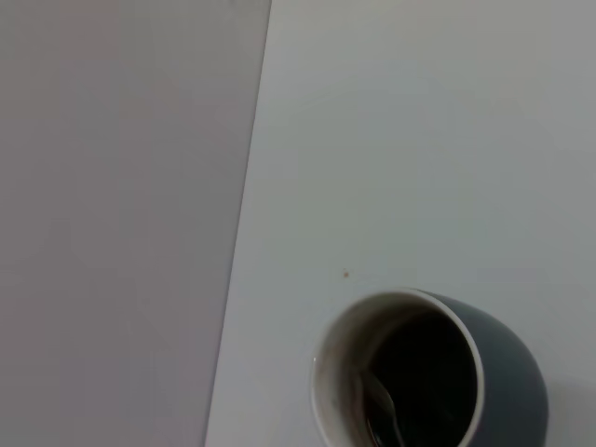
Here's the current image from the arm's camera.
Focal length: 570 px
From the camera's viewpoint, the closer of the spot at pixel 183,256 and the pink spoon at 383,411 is the pink spoon at 383,411.
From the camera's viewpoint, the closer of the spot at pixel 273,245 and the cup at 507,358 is the cup at 507,358.
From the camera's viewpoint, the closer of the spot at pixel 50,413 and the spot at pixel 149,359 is the spot at pixel 50,413.
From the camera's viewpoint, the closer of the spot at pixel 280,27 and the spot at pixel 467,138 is the spot at pixel 467,138.
